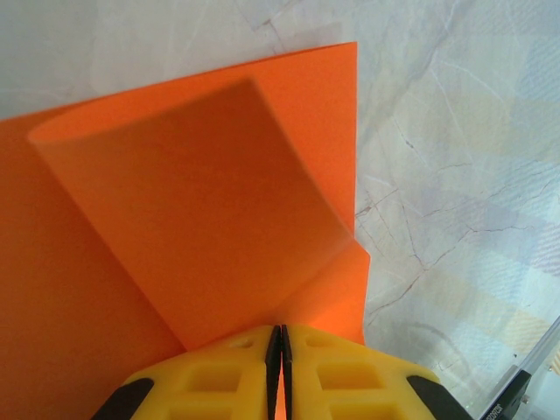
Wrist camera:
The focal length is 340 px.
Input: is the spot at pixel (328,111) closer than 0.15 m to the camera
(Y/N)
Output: Y
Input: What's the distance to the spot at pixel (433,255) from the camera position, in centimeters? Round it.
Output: Roughly 14 cm
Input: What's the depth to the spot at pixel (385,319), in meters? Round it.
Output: Roughly 0.13 m
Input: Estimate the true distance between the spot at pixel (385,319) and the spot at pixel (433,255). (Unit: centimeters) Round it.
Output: Roughly 3 cm
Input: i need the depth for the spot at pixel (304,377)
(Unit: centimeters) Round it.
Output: Roughly 6 cm
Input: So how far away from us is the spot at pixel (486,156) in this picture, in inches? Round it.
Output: Roughly 5 in
